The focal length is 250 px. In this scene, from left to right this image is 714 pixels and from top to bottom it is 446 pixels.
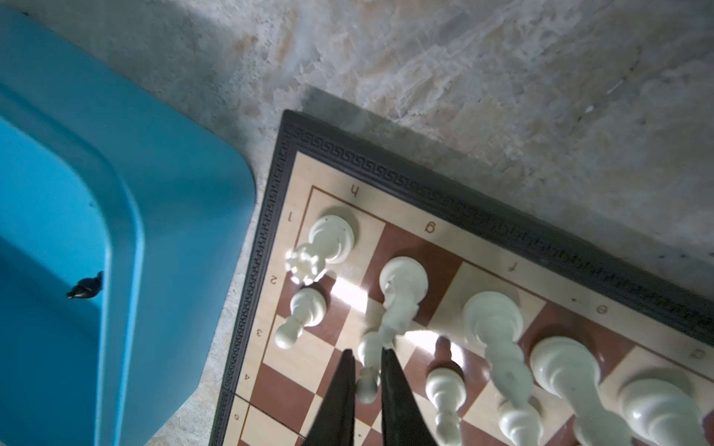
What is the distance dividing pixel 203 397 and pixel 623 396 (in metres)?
0.234

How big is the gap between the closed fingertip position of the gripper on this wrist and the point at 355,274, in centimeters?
3.1

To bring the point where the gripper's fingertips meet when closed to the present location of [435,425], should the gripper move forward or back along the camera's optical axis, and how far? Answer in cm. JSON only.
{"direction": "forward", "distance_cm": 1.8}

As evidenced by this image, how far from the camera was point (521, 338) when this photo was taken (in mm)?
94

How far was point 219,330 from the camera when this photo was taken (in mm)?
156

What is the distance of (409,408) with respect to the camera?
0.067 m

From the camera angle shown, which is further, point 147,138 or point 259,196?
point 259,196

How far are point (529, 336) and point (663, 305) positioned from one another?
0.132 ft

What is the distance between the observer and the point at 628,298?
0.082 m

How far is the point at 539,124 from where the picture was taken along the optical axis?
0.089 m

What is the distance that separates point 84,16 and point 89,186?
0.121 meters

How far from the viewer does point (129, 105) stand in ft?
0.344

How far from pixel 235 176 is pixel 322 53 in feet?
0.200

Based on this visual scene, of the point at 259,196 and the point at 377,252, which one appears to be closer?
the point at 377,252

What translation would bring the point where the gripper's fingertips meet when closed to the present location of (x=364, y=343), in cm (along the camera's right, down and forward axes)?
(0.0, -0.1, 1.3)

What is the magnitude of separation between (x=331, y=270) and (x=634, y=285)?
0.104 metres

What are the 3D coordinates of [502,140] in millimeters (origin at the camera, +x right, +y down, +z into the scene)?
(50, -27, 93)

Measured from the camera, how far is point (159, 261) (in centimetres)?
8.5

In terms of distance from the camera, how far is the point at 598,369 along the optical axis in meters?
0.083

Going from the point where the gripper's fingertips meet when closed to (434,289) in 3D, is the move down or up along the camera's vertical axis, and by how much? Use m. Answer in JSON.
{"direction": "up", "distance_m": 0.025}

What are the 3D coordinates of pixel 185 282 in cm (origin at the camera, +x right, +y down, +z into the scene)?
(-7.5, 2.4, 10.3)

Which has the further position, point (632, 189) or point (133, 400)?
point (133, 400)

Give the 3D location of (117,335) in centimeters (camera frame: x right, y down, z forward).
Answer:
(-8.6, 3.7, 8.6)

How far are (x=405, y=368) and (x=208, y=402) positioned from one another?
0.160m

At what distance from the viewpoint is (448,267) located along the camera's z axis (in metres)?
0.094
